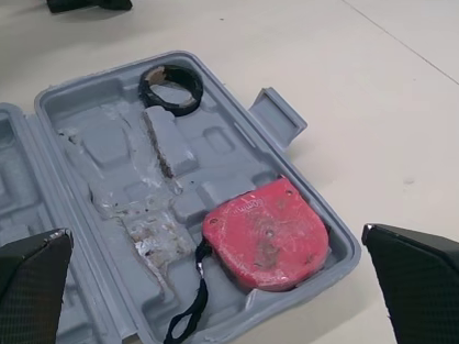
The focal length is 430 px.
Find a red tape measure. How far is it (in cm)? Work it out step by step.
Location: (267, 236)
Endpoints: (240, 195), (299, 284)
Size in pixels = √((299 − 240)² + (284 − 195)²) = 107 px
Physical size ≈ 5.8 cm
Depth = focal length × physical size / size in pixels = 430 × 5.8 / 107 = 23.3 cm
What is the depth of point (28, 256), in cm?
7.9
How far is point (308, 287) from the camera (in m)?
0.21
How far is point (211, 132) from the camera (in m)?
0.29
